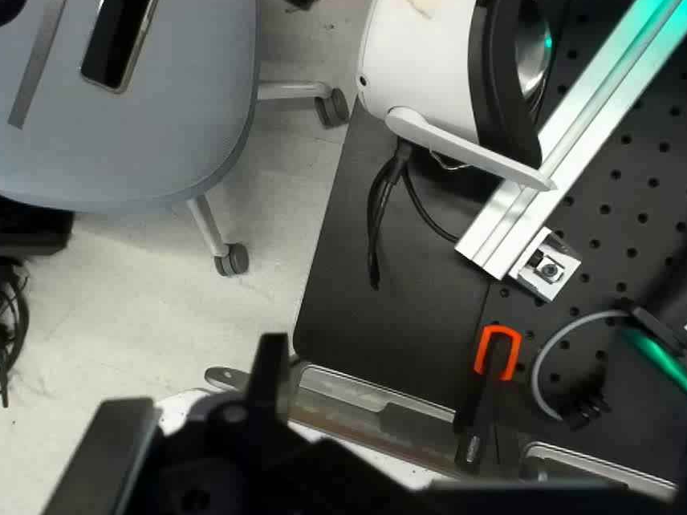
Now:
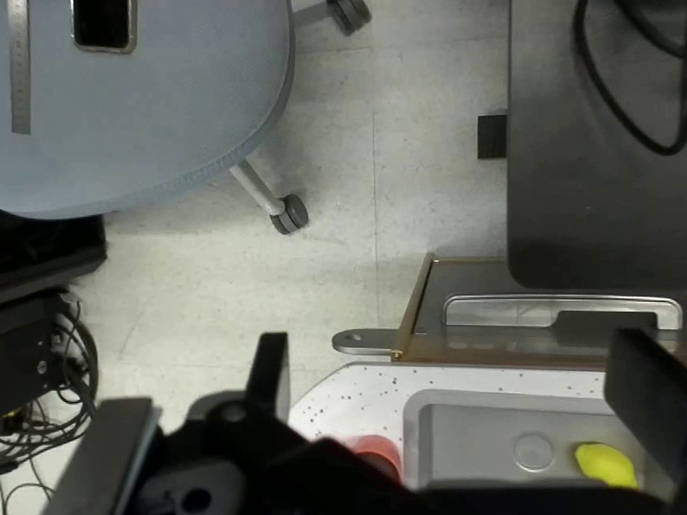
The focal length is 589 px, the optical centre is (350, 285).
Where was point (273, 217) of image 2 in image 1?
[216, 257]
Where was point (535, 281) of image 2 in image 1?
[309, 355]
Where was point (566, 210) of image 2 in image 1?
[340, 311]
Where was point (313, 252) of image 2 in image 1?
[243, 298]
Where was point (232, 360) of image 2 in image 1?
[144, 372]
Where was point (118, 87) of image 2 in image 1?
[101, 117]
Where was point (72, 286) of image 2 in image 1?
[27, 262]
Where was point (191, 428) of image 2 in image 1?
on the gripper
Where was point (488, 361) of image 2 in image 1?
[305, 419]
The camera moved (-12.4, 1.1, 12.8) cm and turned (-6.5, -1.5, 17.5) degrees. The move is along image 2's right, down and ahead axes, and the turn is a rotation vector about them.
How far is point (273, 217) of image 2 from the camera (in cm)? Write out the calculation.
Same point in image 1: (216, 257)
Lens distortion: small
Without the rotation = (216, 257) rotated by (6.5, 1.5, -17.5) degrees = (219, 230)
Disparity in x = 219 − 273 = -54 px
Pixels from centre = 219 − 350 = -131 px
Depth = (focal length × move right − pixels from centre × move ahead) ÷ disparity = (589 × (-12.4) − (-131) × 12.8) ÷ (-54) = (-7303.6 − (-1676.8)) ÷ (-54) = -5626.8 ÷ (-54) = 104.2 cm
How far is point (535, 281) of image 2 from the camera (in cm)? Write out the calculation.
Same point in image 1: (309, 355)
Lens distortion: small
Without the rotation = (309, 355) rotated by (6.5, 1.5, -17.5) degrees = (337, 295)
Disparity in x = 337 − 535 = -198 px
Pixels from centre = 337 − 350 = -13 px
Depth = (focal length × move right − pixels from centre × move ahead) ÷ disparity = (589 × (-12.4) − (-13) × 12.8) ÷ (-198) = (-7303.6 − (-166.4)) ÷ (-198) = -7137.2 ÷ (-198) = 36.0 cm
